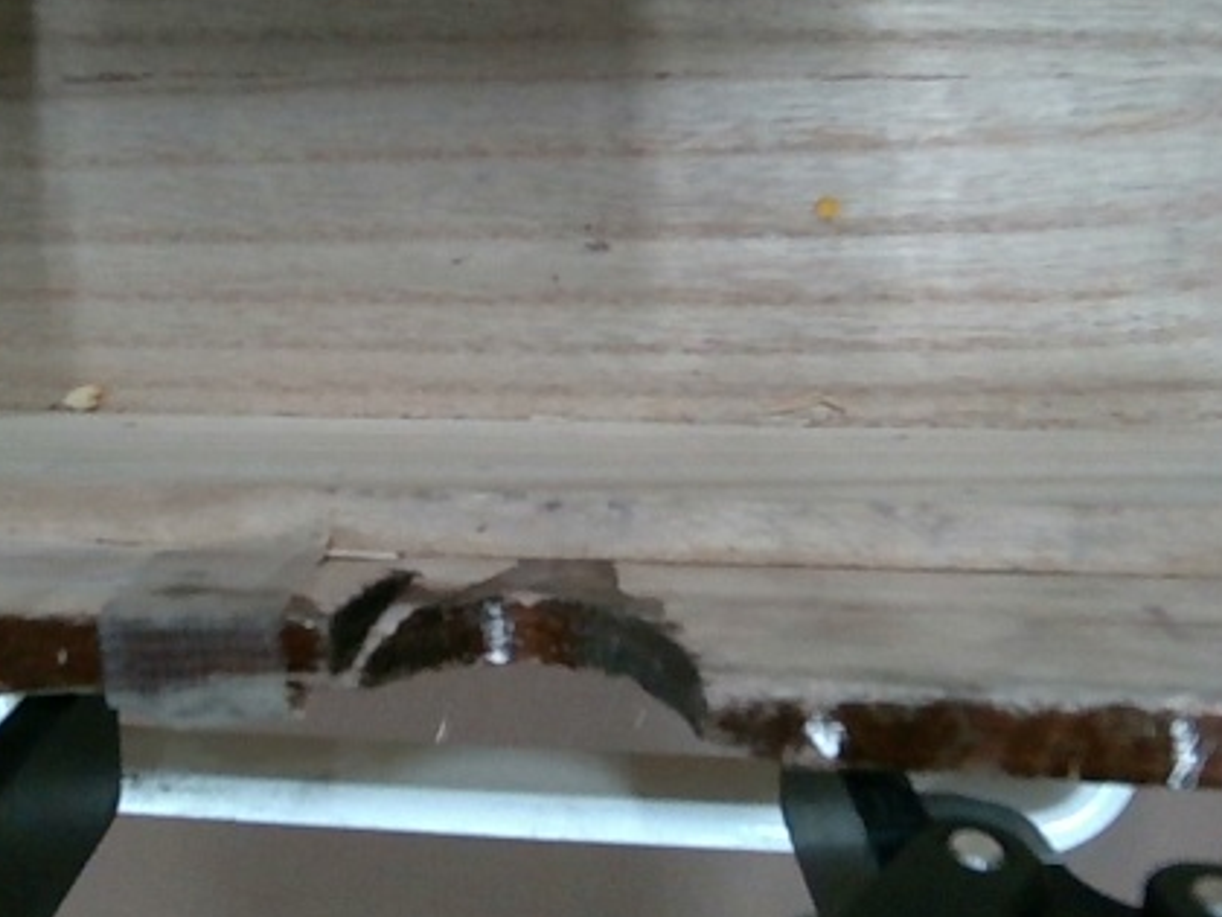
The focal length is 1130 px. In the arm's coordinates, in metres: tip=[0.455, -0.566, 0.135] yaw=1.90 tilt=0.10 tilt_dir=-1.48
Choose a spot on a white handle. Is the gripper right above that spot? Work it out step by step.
White handle: at (545, 807)
Spot straight below the gripper: (482, 638)
Offset right in the picture ~ 0.010 m
Offset up in the picture ~ -0.037 m
Picture right, in the arm's axes = (cos(yaw), sin(yaw)) = (cos(1.90), sin(1.90)) = (-0.323, 0.946)
Picture up, in the arm's axes = (-sin(yaw), cos(yaw)) = (-0.946, -0.323)
Move = offset right * picture right + offset up * picture up = 0.010 * (-0.323, 0.946) + (-0.037) * (-0.946, -0.323) = (0.032, 0.021) m
Target = tip + move = (0.455, -0.566) + (0.032, 0.021) = (0.487, -0.545) m
Length of the move = sqrt(0.032**2 + 0.021**2) = 0.038 m
Lined up (within 0.02 m)? 0.038 >= 0.02, so no
